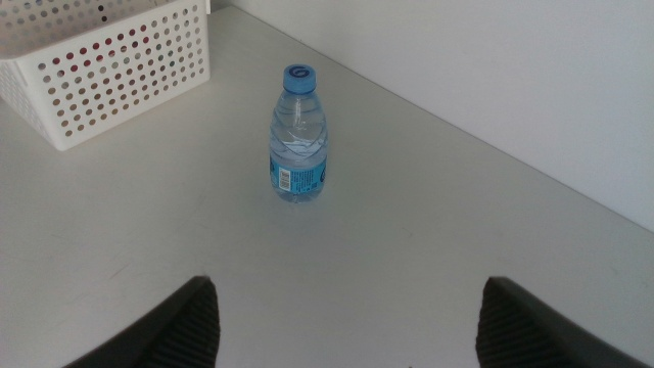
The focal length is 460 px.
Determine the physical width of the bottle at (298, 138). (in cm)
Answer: 6.2 cm
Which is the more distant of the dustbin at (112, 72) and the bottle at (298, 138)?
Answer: The dustbin
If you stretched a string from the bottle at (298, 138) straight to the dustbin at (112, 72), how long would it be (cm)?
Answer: 25.6 cm
